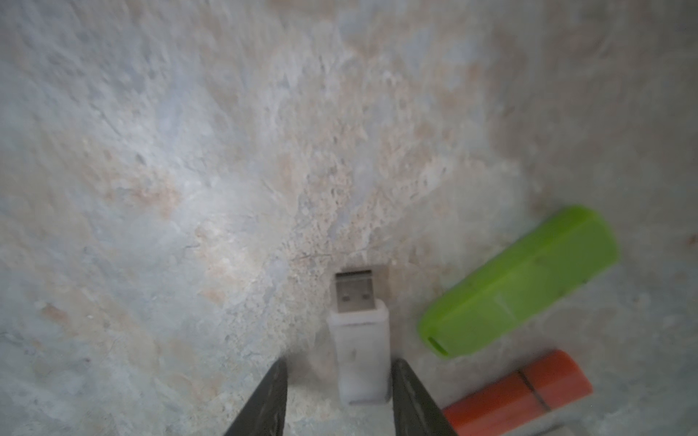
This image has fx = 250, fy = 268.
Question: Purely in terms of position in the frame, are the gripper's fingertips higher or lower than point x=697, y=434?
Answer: higher

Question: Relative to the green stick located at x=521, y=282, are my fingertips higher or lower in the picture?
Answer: lower

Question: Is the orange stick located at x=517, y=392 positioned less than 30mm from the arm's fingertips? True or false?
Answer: false

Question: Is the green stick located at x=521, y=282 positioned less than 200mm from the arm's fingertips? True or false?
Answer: true

